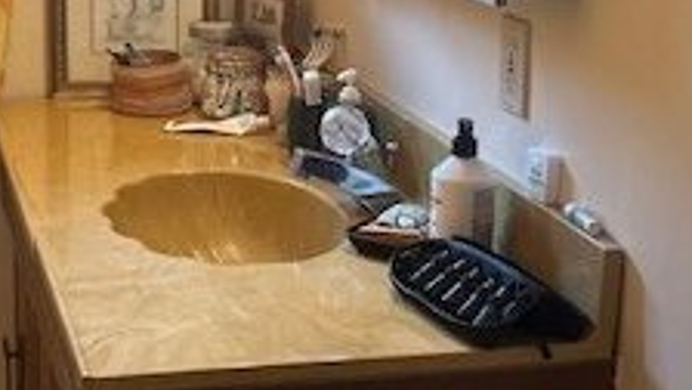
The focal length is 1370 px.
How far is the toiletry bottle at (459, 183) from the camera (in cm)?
168.9
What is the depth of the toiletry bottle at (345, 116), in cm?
205.3
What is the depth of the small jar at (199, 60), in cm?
252.9
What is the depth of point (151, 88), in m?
2.439
